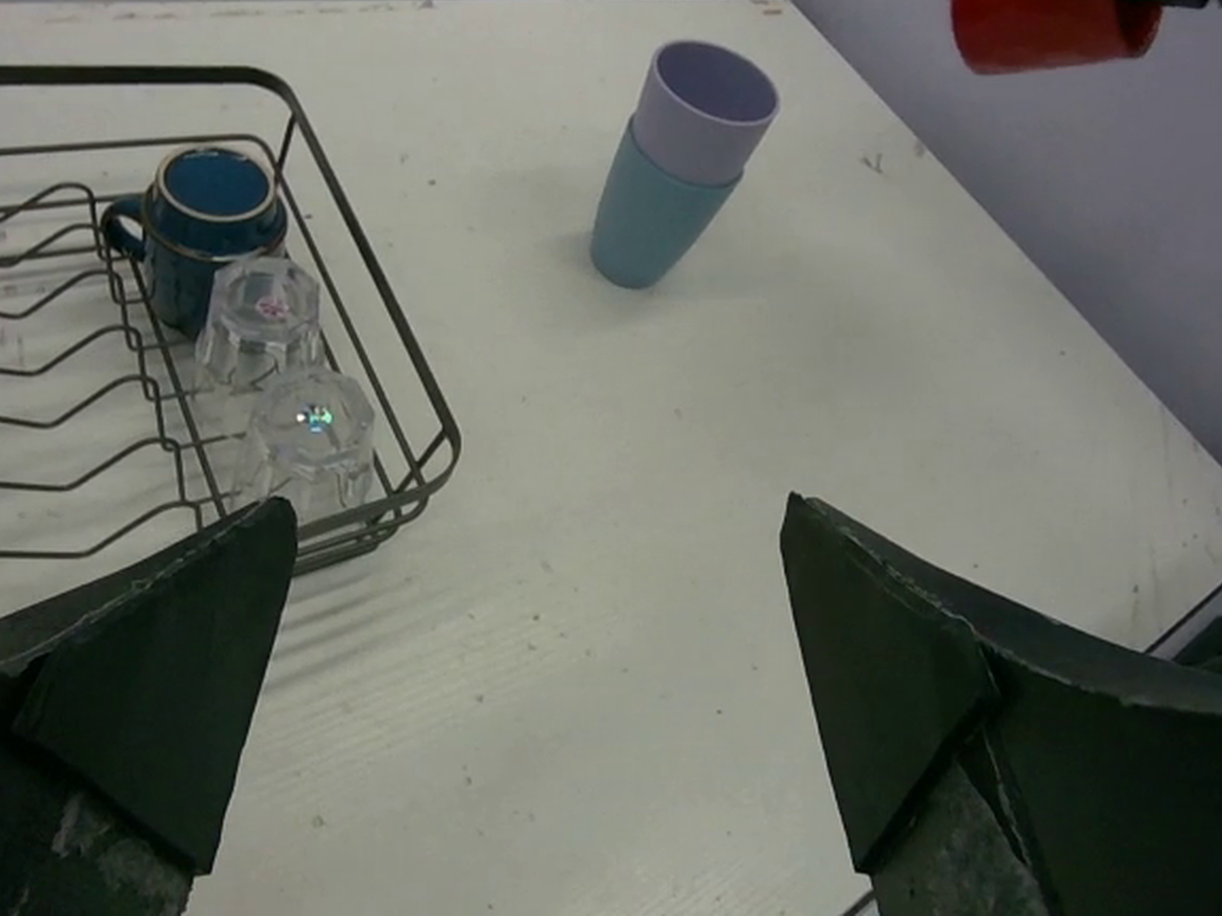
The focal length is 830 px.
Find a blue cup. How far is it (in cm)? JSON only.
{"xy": [211, 213], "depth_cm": 36.4}
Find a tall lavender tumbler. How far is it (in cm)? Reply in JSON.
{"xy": [674, 151], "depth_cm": 47.3}
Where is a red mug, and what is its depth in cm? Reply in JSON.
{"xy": [1019, 22], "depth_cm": 43.6}
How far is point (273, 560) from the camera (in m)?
0.138
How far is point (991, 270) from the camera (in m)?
0.749
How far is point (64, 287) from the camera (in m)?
0.434
